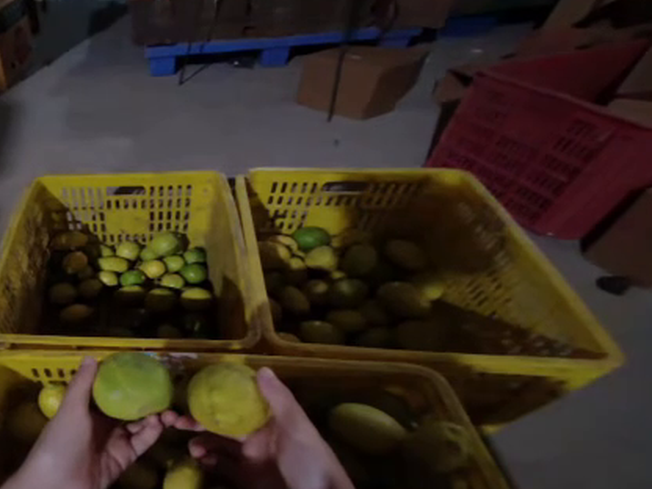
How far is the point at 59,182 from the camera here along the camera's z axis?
2.668 feet

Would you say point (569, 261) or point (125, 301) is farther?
point (569, 261)

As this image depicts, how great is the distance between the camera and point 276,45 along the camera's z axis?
78.99 inches

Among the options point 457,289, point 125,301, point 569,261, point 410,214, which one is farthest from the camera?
point 569,261

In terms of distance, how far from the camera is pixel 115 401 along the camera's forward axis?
0.302m

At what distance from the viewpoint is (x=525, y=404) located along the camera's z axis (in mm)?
763

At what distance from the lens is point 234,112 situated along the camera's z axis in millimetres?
1732

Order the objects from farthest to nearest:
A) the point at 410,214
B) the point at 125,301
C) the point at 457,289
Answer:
1. the point at 410,214
2. the point at 457,289
3. the point at 125,301

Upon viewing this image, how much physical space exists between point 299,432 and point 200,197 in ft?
2.347

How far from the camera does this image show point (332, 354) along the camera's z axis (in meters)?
0.615

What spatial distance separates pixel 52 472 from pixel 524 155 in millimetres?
1312

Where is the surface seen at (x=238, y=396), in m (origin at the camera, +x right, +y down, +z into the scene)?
(-0.050, 0.131, 0.328)

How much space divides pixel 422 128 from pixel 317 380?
142.4 cm

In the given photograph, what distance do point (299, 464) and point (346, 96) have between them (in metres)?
1.679

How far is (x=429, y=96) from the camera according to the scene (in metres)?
2.000

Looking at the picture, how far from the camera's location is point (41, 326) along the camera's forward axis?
0.762 metres

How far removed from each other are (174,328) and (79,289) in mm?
210

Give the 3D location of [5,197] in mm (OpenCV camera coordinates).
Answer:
(-773, -181, 1114)

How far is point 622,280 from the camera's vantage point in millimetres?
1358

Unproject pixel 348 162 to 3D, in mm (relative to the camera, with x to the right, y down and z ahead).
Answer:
(39, -292, 1560)

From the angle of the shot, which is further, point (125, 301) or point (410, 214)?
point (410, 214)

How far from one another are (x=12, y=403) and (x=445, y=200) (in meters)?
0.818
